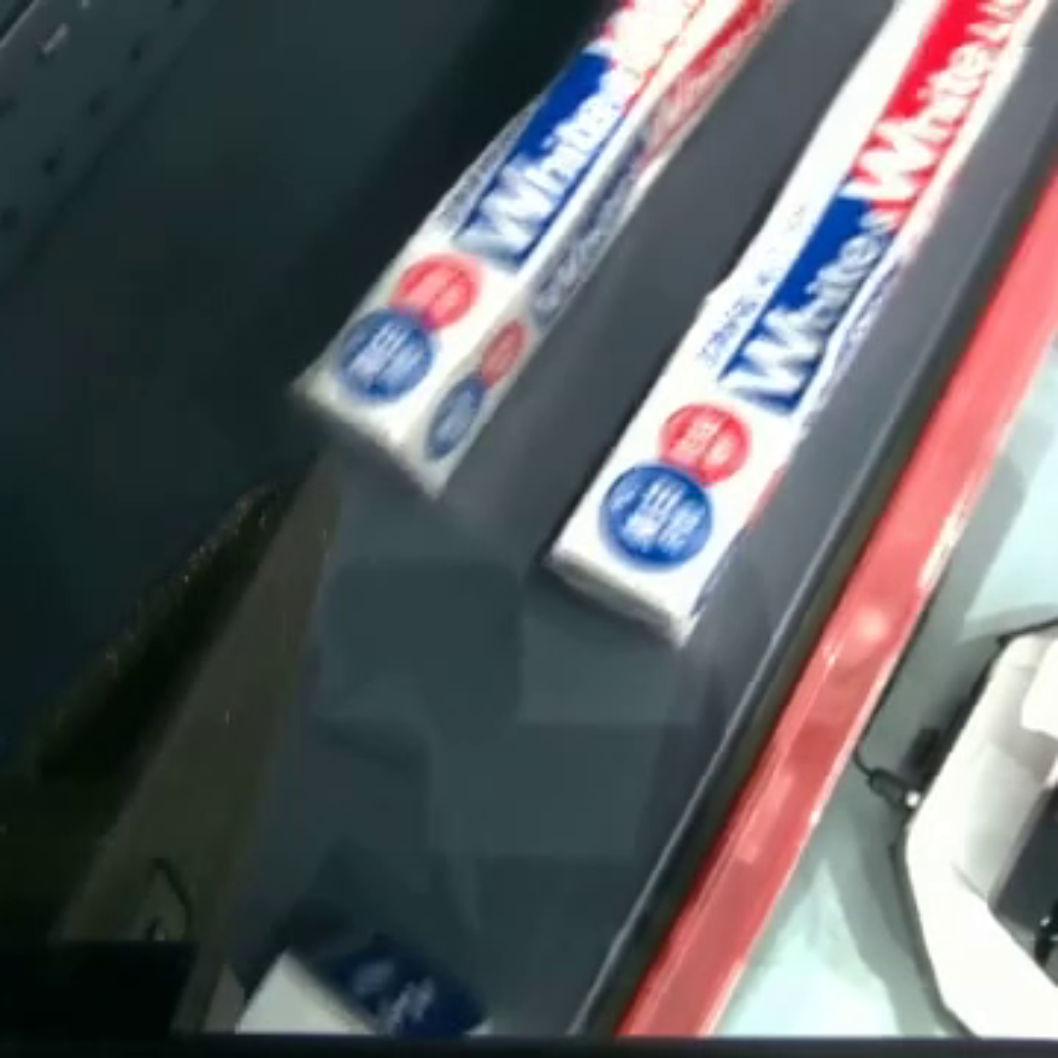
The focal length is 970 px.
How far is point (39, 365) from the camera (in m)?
0.325
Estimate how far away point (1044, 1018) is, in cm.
84.1
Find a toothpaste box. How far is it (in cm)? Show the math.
Location: (677, 495)
Edge pixels: (746, 254), (868, 326)
Size in the image = sqrt((868 - 746)^2 + (326 - 254)^2) = 142 px
Physical size ≈ 3.9 cm
Distance from the camera = focal length * physical size / size in the image = 970 * 3.9 / 142 = 26.6 cm
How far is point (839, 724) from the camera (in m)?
0.280
